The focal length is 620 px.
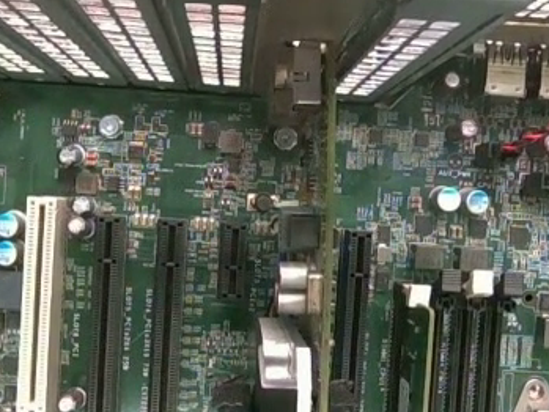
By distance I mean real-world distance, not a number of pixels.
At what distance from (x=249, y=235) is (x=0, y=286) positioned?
0.083 m

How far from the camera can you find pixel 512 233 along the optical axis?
0.216m

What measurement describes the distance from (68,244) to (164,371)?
0.053 metres

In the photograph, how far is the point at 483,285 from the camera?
19.6 centimetres

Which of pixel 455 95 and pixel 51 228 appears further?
pixel 455 95

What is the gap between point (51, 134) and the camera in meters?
0.205

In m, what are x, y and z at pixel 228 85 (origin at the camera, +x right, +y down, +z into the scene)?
(-0.014, -0.038, 0.194)

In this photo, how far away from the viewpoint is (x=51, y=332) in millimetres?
197

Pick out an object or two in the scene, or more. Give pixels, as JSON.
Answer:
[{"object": "gpu", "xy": [294, 346]}]

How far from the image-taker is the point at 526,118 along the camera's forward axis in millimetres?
215

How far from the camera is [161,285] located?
0.678 feet

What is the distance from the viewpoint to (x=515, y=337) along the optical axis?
0.216 metres

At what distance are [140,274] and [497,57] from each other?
0.136 metres

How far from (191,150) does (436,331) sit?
103 millimetres

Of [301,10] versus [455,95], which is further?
[455,95]

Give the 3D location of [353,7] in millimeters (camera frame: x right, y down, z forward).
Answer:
(14, -35, 110)

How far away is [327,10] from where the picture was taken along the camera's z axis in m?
0.112

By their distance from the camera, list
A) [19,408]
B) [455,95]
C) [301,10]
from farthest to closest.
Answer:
[455,95]
[19,408]
[301,10]
